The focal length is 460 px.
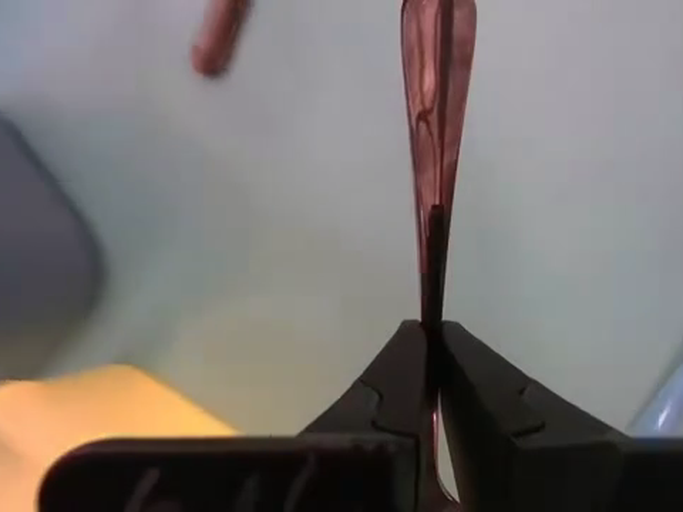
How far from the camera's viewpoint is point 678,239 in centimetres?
14.6

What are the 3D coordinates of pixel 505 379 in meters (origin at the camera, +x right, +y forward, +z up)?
(0.027, 0.073, -0.020)

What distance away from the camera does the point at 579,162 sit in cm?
15.4

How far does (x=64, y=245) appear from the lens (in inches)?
8.05

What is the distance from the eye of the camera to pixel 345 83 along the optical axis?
7.06 inches

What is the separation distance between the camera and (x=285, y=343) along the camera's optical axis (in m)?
0.20

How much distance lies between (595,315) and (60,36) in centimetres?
25.5

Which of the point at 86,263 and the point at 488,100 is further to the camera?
the point at 86,263

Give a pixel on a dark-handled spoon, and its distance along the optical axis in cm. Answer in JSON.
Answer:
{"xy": [437, 86], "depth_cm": 9.8}

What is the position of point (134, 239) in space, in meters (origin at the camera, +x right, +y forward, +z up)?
(-0.092, 0.217, 0.007)

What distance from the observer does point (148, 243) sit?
0.21 metres

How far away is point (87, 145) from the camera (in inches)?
8.66

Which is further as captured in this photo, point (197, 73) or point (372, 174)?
point (197, 73)

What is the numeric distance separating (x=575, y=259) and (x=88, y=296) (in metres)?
0.21

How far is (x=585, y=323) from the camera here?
158mm

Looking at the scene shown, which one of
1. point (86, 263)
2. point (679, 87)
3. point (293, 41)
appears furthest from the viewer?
point (86, 263)

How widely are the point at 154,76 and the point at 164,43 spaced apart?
14mm

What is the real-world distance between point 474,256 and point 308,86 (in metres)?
0.09
